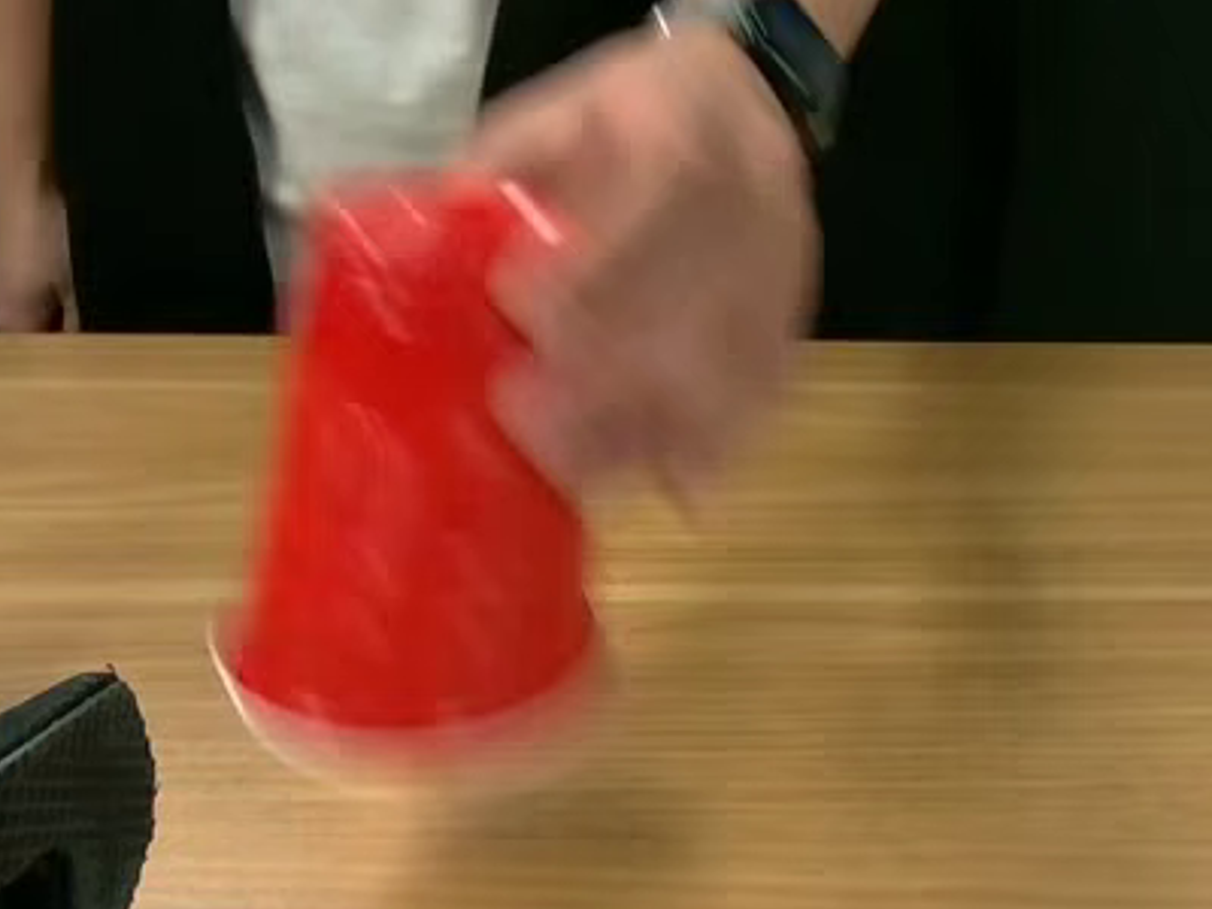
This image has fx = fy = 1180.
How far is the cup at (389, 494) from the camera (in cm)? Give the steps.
Actual size ≈ 12.7 cm
Opposite edges: (358, 191), (419, 775)
Size in pixels = √((419 − 358)² + (775 − 191)²) = 587 px
Distance = focal length × actual size ÷ size in pixels = 1180 × 12.7 ÷ 587 = 25.5 cm
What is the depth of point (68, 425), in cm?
54.6
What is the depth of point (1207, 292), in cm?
91.1
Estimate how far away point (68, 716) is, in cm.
8.5
